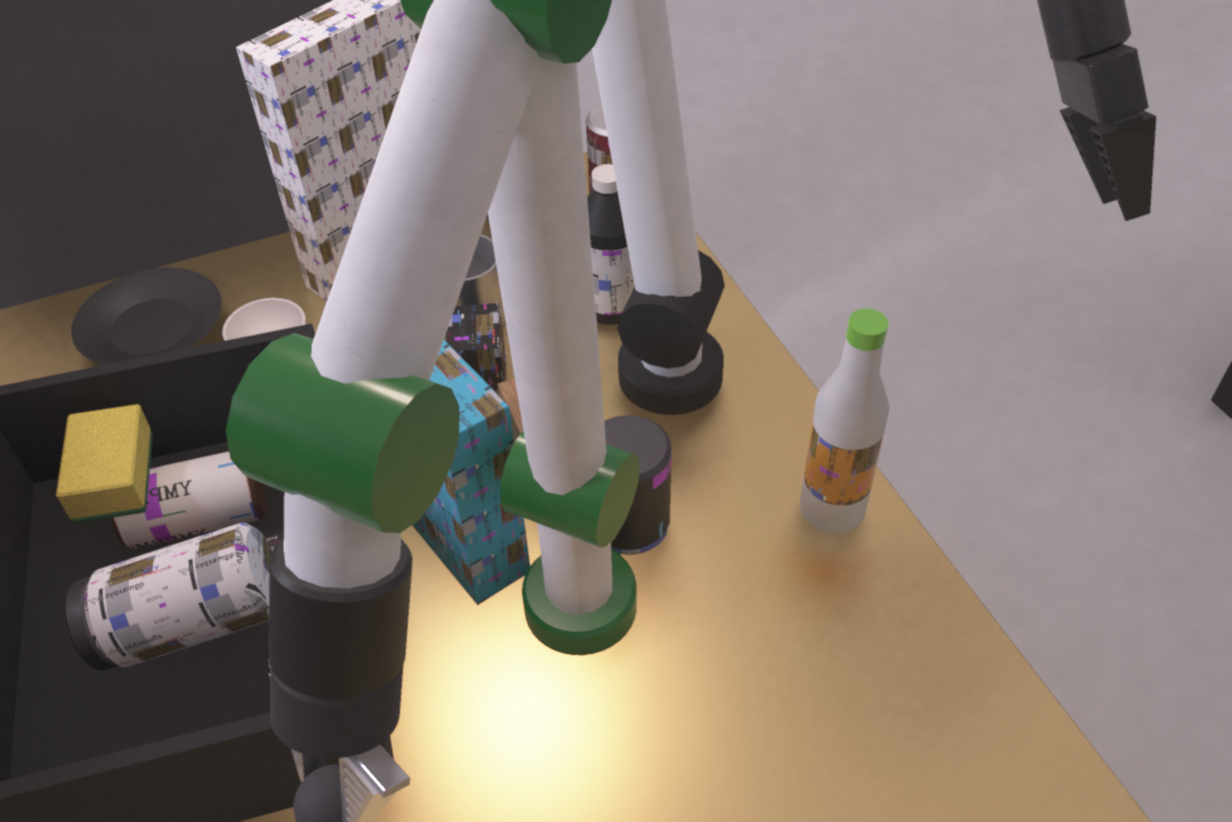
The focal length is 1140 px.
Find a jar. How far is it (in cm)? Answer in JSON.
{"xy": [170, 598], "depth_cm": 82.4}
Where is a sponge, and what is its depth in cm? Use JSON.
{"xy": [105, 464], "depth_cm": 95.2}
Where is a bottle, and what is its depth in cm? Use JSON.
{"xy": [847, 430], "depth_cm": 92.1}
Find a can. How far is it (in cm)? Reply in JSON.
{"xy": [192, 501], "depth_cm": 98.8}
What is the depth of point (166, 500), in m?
0.984
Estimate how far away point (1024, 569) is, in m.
1.976
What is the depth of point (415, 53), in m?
0.525
